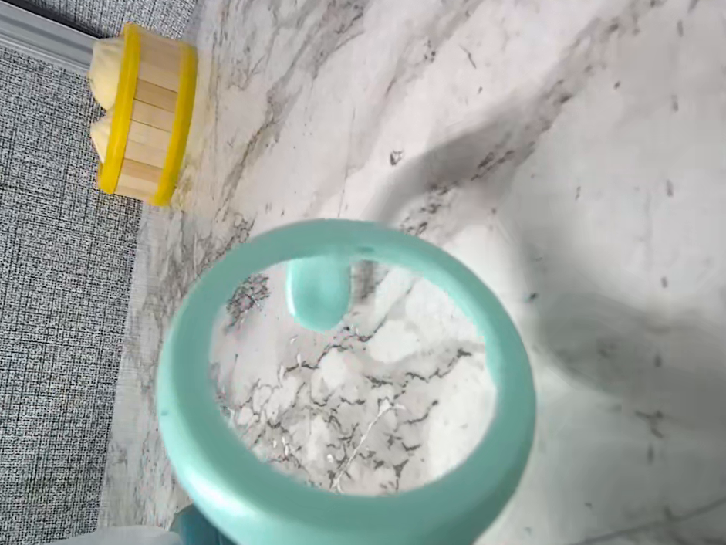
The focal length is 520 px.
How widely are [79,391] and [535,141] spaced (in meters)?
0.803

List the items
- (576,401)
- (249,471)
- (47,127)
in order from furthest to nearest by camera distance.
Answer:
(47,127)
(576,401)
(249,471)

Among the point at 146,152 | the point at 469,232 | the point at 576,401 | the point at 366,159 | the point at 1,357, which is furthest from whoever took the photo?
the point at 1,357

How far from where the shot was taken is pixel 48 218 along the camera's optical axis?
77.1cm

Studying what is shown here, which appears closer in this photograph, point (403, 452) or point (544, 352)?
point (544, 352)

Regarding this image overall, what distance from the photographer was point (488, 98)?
0.145 meters

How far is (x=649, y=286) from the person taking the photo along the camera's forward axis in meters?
0.094

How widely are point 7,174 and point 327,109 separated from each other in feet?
2.310

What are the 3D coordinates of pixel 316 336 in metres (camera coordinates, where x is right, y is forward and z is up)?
(-0.019, 0.212, -0.025)

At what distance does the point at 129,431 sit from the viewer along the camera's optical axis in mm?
575

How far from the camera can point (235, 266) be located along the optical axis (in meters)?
0.100

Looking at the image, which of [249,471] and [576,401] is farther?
[576,401]

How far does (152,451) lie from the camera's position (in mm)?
458

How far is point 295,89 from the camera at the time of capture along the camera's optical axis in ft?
0.939

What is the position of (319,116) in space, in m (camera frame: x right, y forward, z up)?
(-0.020, 0.250, 0.066)

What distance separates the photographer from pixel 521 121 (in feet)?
0.434

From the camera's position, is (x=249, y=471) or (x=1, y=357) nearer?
(x=249, y=471)

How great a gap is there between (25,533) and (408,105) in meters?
0.809

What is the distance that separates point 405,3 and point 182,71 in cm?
40.3

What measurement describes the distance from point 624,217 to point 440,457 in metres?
0.072

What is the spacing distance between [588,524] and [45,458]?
82.6 cm

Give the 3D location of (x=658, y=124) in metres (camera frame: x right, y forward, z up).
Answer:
(0.056, 0.100, 0.026)

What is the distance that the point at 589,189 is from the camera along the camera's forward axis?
0.362 ft
